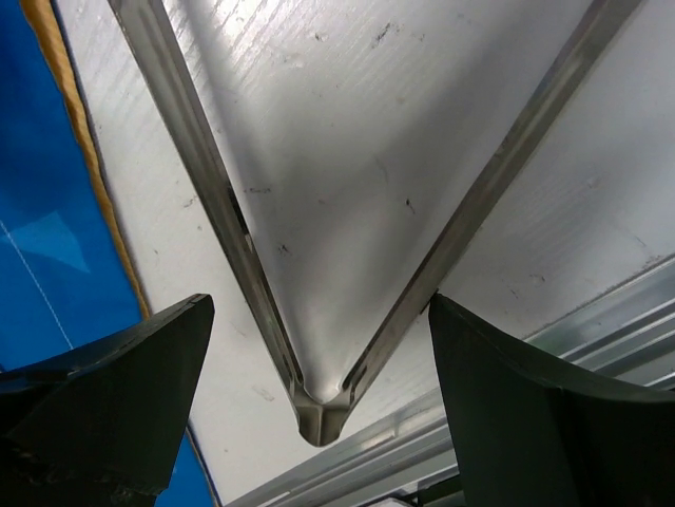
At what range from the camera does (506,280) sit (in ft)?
0.530

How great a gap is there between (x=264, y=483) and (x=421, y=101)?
25.7 centimetres

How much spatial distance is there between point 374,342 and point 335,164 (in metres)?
0.087

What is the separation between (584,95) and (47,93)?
6.42 inches

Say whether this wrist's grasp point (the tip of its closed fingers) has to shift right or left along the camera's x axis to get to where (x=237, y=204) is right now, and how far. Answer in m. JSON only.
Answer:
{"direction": "left", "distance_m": 0.030}

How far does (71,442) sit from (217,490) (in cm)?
24.9

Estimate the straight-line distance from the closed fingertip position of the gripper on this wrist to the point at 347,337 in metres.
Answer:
0.043

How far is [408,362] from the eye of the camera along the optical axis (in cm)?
19.4

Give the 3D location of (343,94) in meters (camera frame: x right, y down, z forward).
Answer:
(0.002, -0.050, 0.125)

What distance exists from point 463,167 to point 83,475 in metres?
0.129

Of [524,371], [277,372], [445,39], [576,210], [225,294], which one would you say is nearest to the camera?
[524,371]

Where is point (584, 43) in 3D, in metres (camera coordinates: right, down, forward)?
(0.068, -0.059, 0.112)

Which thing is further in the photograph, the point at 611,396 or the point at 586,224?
the point at 586,224

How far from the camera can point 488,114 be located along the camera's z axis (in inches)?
4.94

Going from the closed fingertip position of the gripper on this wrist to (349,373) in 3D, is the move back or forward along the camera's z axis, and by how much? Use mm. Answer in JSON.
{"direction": "forward", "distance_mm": 51}

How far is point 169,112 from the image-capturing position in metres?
0.131

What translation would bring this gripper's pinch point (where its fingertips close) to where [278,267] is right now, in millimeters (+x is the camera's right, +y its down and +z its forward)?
(-17, -13, 17)

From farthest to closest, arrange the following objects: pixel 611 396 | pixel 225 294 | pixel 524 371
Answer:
pixel 225 294
pixel 524 371
pixel 611 396

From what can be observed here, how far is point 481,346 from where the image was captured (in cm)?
9.9

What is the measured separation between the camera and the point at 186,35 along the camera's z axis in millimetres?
118

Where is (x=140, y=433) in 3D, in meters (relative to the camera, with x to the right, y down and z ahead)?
(-0.047, 0.042, 0.098)

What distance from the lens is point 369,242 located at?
0.511 feet

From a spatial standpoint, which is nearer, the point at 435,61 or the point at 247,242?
the point at 435,61

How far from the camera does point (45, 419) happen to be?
66mm

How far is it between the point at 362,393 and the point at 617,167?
145 millimetres

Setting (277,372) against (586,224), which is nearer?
(586,224)

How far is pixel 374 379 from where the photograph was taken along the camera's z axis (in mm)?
205
